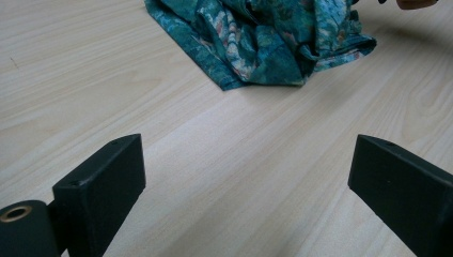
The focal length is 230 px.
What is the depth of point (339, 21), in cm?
16.9
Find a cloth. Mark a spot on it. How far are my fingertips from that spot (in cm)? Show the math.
Where the fingertips would meet: pixel (246, 144), depth ≈ 11.4 cm
Cloth: pixel (262, 42), depth ≈ 19.1 cm
Ahead = object depth − fingertip depth = 19.1 − 11.4 = 7.7 cm
Right of the fingertips ≈ 2.0 cm
Down from the fingertips ≈ -7.9 cm
Total distance = √(ahead² + right² + down²) = √(7.7² + 2.0² + (-7.9)²) = 11.2 cm
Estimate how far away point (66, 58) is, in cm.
19.7
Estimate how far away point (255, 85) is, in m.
0.194
